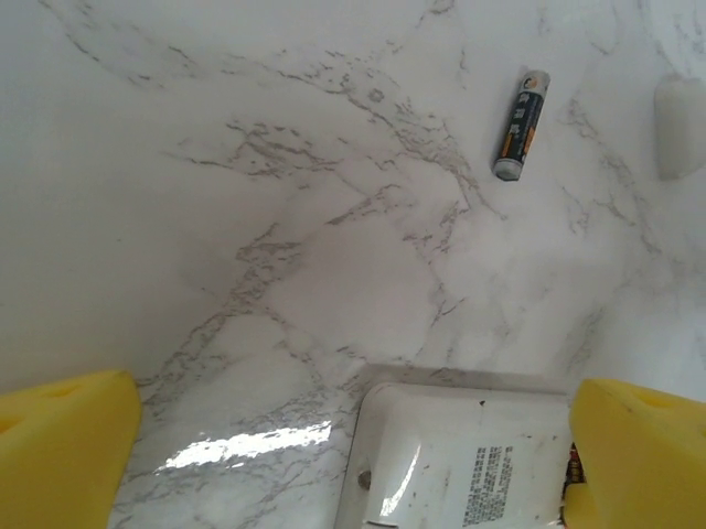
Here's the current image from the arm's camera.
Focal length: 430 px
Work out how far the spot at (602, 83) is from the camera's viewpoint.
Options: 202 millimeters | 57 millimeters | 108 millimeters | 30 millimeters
202 millimeters
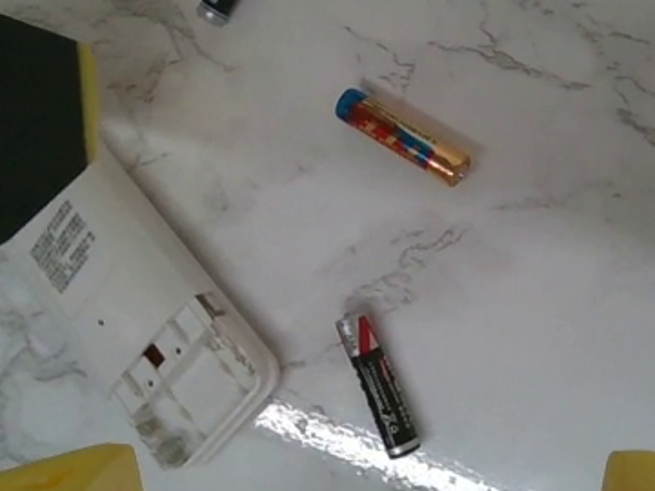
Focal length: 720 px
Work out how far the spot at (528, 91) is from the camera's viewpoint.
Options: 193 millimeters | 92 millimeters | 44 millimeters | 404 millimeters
193 millimeters
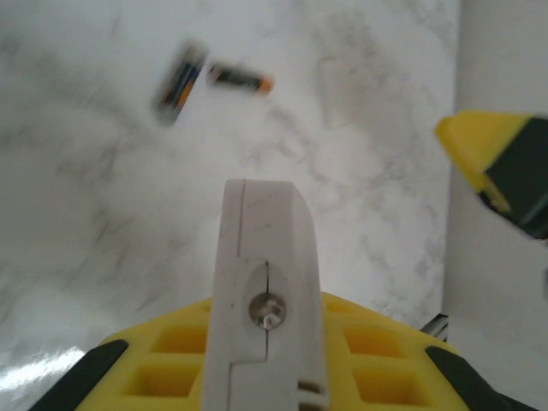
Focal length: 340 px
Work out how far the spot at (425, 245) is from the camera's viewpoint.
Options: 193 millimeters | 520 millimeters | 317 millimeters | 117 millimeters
520 millimeters
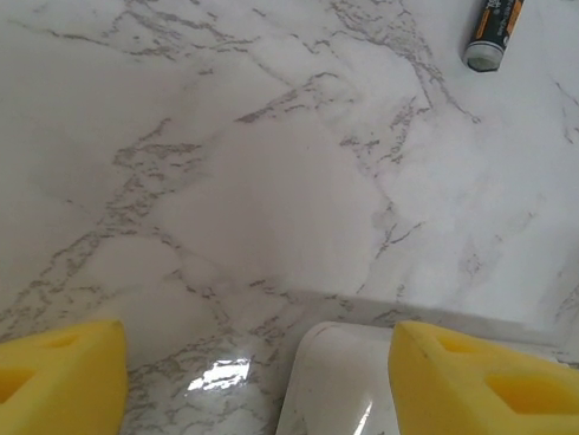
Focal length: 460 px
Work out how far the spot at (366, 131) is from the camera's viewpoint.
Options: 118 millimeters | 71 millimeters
118 millimeters
